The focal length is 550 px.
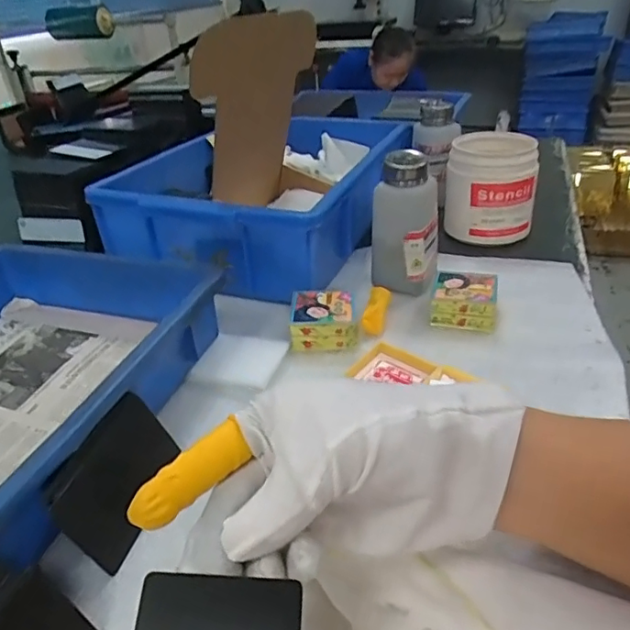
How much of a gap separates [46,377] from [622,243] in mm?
2132

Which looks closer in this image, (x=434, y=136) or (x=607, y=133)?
(x=434, y=136)

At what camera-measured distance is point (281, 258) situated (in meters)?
0.495

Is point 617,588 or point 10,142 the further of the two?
point 10,142

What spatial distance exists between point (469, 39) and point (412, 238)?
2.276 metres

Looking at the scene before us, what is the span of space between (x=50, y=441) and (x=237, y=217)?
0.247 meters

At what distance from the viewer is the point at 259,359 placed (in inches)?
17.31

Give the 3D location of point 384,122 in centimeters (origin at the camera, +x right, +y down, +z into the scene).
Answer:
(9.5, -26.3, 75.6)

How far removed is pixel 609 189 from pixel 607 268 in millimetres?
471

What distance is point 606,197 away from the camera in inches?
88.13

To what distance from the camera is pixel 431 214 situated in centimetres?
49.7

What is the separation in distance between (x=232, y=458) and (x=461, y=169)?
0.458 meters

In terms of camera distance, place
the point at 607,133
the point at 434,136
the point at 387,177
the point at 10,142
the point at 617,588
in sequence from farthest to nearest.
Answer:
1. the point at 607,133
2. the point at 10,142
3. the point at 434,136
4. the point at 387,177
5. the point at 617,588

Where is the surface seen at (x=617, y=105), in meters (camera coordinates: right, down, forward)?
(1.296, -0.895, 2.362)

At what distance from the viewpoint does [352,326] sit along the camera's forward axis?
0.451 m

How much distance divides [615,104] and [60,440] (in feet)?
8.833

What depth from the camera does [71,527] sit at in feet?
0.946

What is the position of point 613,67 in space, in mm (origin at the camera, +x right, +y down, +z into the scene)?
(1247, -1036, 2309)

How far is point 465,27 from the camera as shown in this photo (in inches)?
91.05

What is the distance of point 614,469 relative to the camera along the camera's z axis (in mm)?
244

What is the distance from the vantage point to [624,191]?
7.227ft

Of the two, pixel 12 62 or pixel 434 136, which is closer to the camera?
pixel 434 136

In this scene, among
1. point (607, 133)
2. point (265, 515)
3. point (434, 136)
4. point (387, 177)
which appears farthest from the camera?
point (607, 133)
